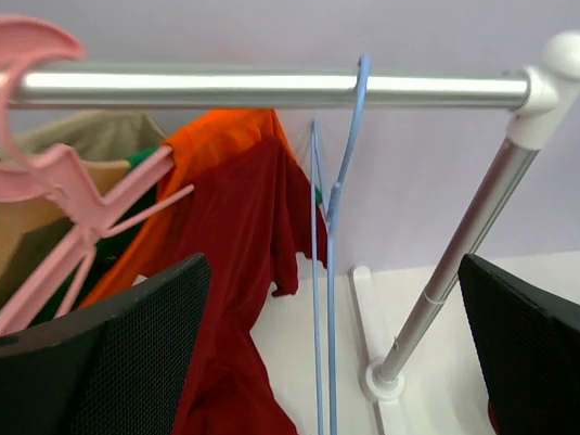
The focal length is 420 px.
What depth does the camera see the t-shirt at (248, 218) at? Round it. 0.41 metres
